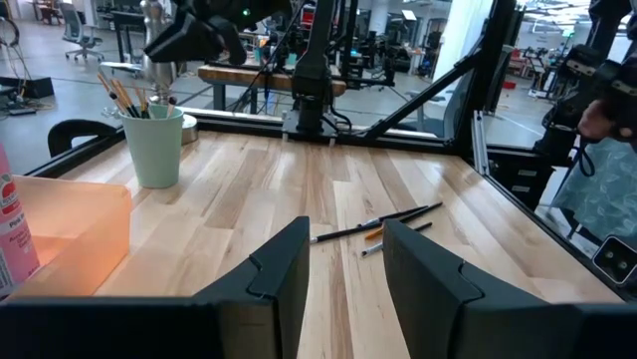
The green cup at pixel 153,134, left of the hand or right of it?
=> left
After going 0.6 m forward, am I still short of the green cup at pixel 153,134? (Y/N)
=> N
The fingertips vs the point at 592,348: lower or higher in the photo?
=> higher
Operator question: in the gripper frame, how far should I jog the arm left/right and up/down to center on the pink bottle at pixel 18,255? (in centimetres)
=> left by 25.6, then down by 8.8
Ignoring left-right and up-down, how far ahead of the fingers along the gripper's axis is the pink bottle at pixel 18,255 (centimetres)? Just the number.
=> 12.7
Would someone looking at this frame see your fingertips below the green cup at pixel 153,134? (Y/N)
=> Y
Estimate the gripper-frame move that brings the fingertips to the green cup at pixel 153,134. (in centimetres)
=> left by 23.7, then down by 3.0, then forward by 33.4
